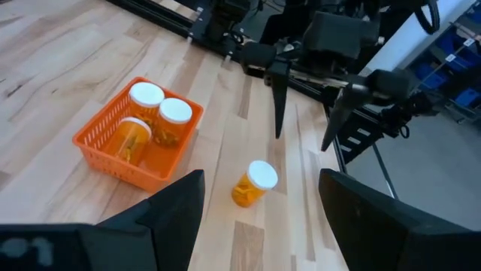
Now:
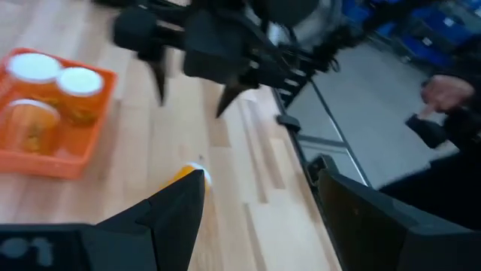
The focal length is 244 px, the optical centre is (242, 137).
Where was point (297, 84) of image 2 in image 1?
[359, 142]
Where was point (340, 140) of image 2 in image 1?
hidden
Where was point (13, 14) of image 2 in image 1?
[137, 50]
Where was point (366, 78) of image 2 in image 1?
[436, 149]
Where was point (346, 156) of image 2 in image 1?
hidden
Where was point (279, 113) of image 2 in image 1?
[339, 170]
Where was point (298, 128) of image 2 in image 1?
hidden
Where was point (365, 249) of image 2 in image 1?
on the gripper
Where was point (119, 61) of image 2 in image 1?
[205, 99]
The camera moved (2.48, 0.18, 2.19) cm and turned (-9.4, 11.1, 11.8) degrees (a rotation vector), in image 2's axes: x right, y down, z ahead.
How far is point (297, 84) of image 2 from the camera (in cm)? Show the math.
In image 1: (359, 142)
Lens distortion: small
Without the rotation = (359, 142) rotated by (9.4, -11.1, -11.8) degrees = (302, 85)
Shift in x = 302 - 297 = 5 px, too small to triangulate
Depth by eye: about 82.4 cm
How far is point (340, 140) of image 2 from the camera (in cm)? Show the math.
In image 1: hidden, so can't triangulate
Depth by eye: about 226.6 cm
